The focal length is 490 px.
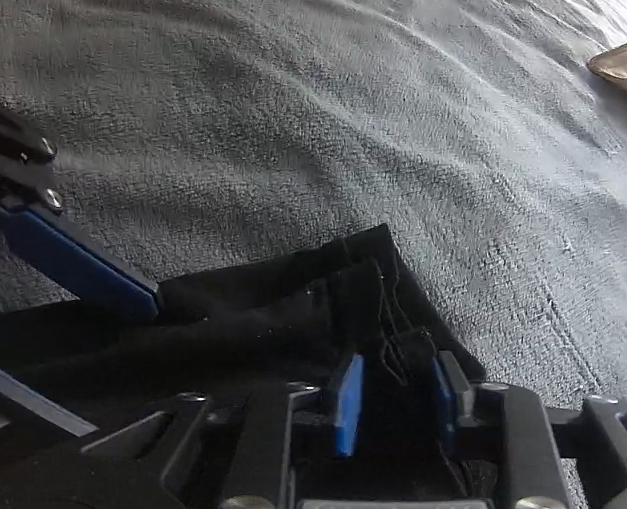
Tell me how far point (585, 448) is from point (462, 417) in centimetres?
2.4

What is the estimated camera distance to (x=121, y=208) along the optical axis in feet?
0.57

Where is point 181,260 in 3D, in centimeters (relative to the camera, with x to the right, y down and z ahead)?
(-4.6, 0.2, 17.0)

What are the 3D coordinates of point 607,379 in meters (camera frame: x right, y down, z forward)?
(0.134, 0.059, 0.195)

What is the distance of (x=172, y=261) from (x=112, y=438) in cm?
9.9

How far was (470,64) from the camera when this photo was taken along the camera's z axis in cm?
31.0

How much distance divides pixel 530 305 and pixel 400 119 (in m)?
0.12

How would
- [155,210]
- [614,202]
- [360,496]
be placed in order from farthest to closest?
[614,202] > [155,210] > [360,496]

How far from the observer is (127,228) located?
17.0 centimetres

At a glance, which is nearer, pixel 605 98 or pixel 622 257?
pixel 622 257

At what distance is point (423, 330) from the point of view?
6.44 inches

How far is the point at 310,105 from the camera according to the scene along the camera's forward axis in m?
0.23

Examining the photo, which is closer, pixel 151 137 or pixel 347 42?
pixel 151 137

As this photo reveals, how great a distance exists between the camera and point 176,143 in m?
0.20

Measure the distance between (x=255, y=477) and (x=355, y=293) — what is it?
0.11 meters

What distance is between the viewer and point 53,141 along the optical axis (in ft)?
0.59

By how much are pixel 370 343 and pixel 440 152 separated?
124 millimetres

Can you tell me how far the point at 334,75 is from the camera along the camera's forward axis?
0.817 ft

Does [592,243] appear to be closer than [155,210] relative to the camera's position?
No

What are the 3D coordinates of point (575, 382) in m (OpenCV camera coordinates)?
(0.112, 0.057, 0.190)

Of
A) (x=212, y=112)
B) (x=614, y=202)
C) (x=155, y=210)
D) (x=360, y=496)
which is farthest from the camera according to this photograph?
(x=614, y=202)

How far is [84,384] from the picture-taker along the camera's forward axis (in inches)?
5.24

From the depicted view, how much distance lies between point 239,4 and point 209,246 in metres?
0.17
